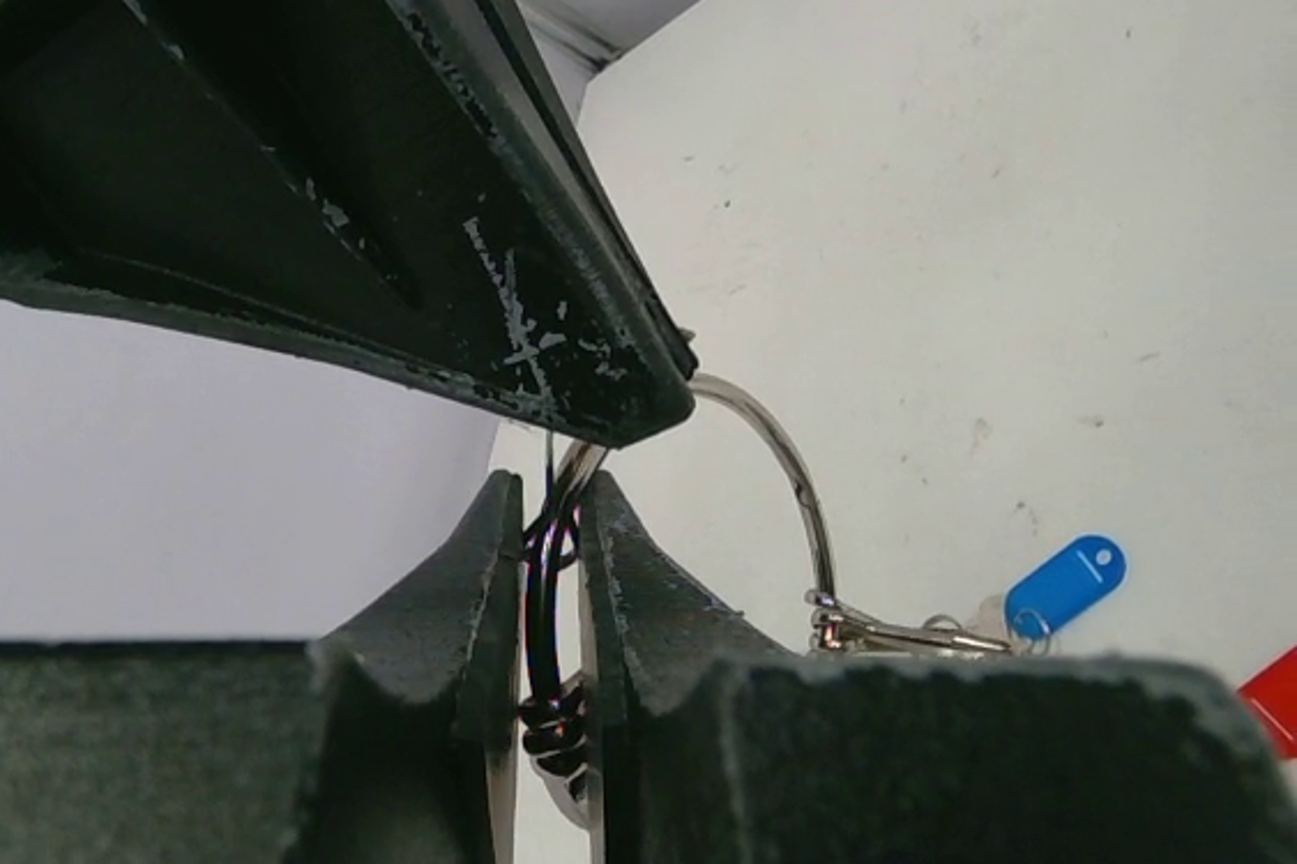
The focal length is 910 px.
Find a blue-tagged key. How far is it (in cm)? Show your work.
Location: (1083, 572)
Edges: (1010, 625), (1119, 547)
Span in pixels = √((1119 - 1010)² + (625 - 547)²) = 134 px
True span ≈ 4.8 cm
Depth = focal length · true span / span in pixels = 910 · 4.8 / 134 = 32.6 cm
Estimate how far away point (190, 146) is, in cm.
10.0
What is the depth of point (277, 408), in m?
0.73
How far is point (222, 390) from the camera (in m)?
0.71
